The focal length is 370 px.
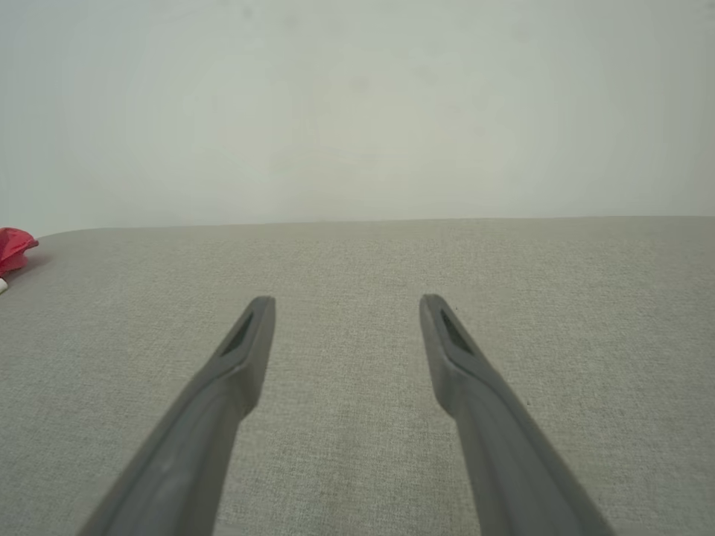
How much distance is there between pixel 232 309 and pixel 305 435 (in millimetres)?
134

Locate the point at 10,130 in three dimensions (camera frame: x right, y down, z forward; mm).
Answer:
(-629, -249, 639)

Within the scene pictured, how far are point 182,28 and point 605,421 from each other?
63.4 cm

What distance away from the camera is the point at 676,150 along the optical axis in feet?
1.475

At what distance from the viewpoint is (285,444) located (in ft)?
0.656

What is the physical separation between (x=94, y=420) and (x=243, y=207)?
1.454 ft

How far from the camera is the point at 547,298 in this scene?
26.8cm

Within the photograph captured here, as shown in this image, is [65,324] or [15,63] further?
[15,63]

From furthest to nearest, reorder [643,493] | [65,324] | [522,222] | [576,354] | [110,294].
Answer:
1. [522,222]
2. [110,294]
3. [65,324]
4. [576,354]
5. [643,493]

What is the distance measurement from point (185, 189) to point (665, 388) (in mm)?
666

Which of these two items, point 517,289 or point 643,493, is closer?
point 643,493

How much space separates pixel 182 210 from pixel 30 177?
326mm

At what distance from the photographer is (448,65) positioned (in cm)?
45.8

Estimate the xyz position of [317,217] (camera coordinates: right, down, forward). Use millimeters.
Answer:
(-65, -84, 607)

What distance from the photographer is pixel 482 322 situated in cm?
25.5

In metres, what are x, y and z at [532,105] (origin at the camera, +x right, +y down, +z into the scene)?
(0.223, -0.208, 0.462)

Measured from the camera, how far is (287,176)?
58.1 cm

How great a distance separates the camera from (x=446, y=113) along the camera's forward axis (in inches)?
19.24

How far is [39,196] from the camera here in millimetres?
703

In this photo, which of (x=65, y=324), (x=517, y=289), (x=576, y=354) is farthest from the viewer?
(x=65, y=324)

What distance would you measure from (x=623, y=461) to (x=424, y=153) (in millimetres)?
435

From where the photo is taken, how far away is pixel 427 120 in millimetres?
497

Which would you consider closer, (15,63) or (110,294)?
(110,294)
